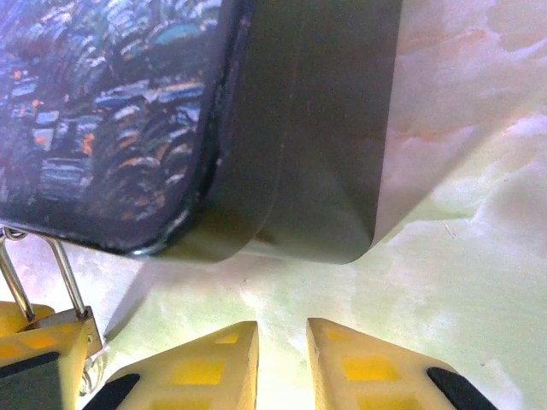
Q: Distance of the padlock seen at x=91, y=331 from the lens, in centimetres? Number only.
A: 16.3
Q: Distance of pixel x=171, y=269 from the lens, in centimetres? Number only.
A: 15.9
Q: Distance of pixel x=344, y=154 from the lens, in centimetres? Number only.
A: 8.6
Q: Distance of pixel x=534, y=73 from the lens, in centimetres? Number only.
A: 9.7
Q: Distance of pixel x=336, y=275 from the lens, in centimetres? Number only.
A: 11.7
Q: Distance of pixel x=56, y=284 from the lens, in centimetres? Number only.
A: 20.7
